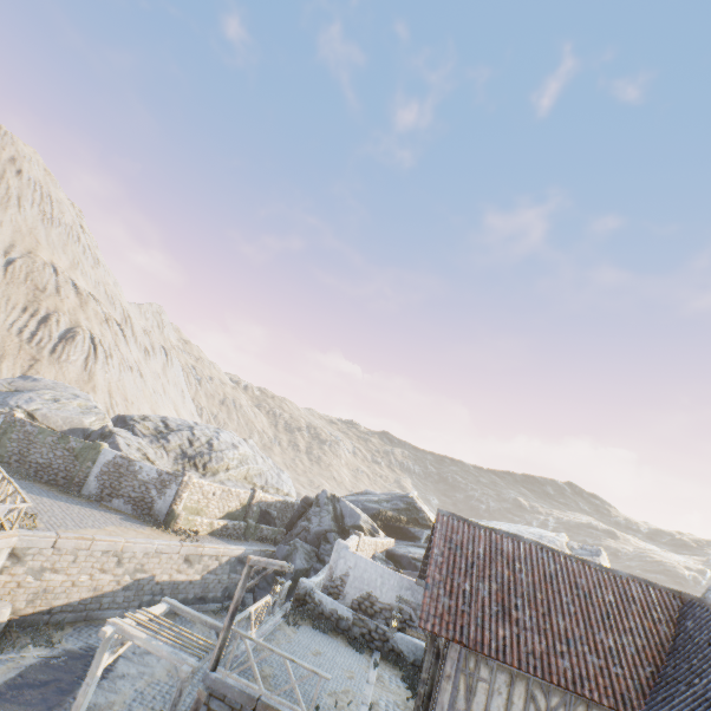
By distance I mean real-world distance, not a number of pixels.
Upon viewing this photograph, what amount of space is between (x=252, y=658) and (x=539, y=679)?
24.6 feet

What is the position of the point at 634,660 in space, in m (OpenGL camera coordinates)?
(7.46, -8.20, -10.15)

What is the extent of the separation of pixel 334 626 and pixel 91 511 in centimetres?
1457

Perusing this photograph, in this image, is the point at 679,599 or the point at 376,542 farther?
the point at 376,542

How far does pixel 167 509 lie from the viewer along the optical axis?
22.5 metres

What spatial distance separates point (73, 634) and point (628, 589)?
20849 mm

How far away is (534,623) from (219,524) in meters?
20.0

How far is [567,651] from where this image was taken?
10156mm

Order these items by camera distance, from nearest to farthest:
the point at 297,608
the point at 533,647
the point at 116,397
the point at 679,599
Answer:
the point at 533,647, the point at 679,599, the point at 297,608, the point at 116,397

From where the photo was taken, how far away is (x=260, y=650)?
12184 millimetres

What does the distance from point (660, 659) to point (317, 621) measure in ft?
37.6

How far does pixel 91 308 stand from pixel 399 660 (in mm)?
69402

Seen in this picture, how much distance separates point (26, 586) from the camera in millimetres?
14562

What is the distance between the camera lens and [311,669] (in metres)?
9.80

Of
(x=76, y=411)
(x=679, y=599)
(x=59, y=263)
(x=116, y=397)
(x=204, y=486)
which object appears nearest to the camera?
(x=679, y=599)

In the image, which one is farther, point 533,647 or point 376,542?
point 376,542

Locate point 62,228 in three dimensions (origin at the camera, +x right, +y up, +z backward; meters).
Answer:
(-58.59, 25.11, -74.43)

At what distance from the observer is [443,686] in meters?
9.78

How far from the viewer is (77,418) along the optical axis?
27410mm

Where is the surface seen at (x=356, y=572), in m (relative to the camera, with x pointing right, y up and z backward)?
(0.00, -9.85, -16.94)

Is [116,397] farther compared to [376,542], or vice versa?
[116,397]

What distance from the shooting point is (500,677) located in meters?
9.73

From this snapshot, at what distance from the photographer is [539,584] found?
11813 mm
